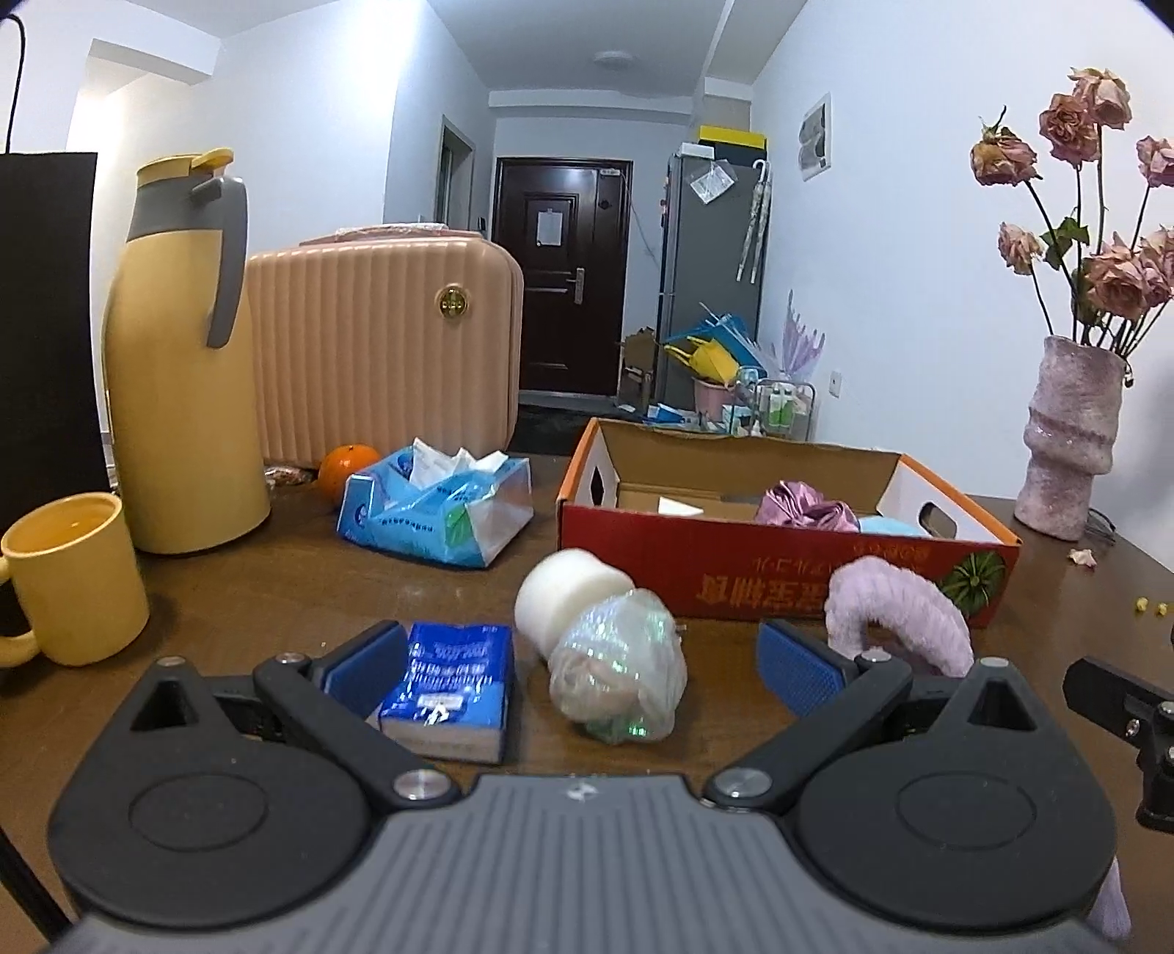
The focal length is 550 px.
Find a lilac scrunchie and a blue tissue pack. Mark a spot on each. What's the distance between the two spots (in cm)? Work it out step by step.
Lilac scrunchie: at (792, 501), depth ≈ 43.4 cm
Blue tissue pack: at (458, 521), depth ≈ 36.7 cm
Offset in the image plane ≈ 25.9 cm
Depth offset = 43.4 − 36.7 = 6.7 cm
Total distance = √(offset in the image plane² + depth offset²) = √(25.9² + 6.7²) = 26.8 cm
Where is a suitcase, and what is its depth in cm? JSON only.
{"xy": [385, 343], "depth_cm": 46.9}
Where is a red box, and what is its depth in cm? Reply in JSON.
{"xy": [715, 564], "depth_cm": 31.9}
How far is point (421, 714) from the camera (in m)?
0.208
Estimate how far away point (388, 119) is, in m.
2.159
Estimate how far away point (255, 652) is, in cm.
26.3
